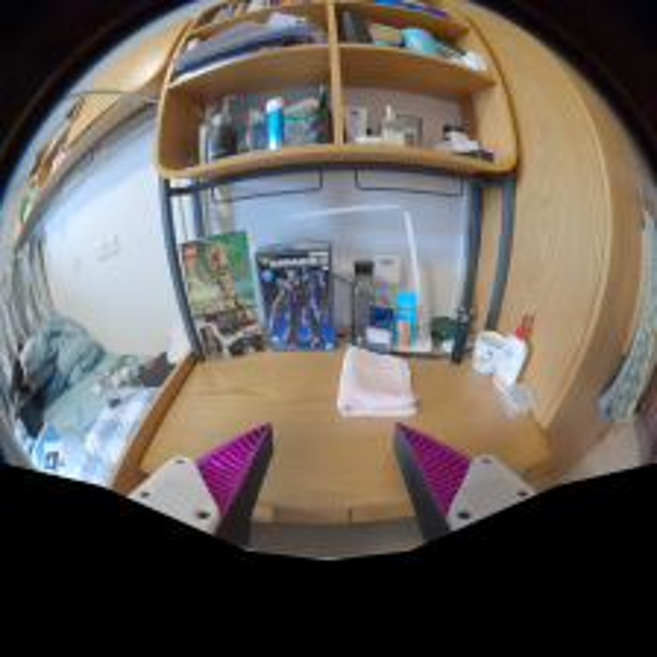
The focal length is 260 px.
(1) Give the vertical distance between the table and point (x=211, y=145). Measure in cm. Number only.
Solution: 60.0
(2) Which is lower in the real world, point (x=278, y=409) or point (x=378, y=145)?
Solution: point (x=278, y=409)
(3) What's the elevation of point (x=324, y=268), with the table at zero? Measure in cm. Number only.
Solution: 25.7
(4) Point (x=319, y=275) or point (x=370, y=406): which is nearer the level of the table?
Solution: point (x=370, y=406)
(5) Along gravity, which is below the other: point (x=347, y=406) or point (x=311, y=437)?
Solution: point (x=311, y=437)
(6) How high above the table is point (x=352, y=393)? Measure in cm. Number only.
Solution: 5.2
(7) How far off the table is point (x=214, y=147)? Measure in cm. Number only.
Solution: 59.1
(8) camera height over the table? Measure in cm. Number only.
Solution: 43.2
